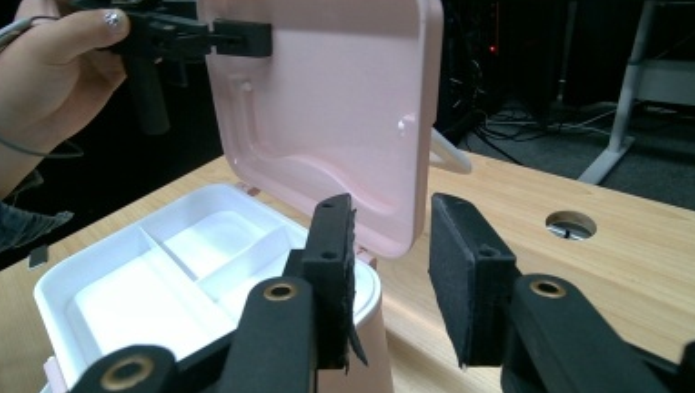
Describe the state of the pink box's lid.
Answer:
The lid is open.
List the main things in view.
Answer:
pink box, white divided tray, wooden table, hand, black grippers, cables
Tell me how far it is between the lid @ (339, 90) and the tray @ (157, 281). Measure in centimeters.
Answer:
20
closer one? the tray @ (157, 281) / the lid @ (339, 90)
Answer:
lid
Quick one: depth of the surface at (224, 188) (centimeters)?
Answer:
35
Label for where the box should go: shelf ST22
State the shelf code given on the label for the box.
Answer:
The box should go to shelf ST22.
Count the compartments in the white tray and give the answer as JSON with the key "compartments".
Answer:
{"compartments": 3}
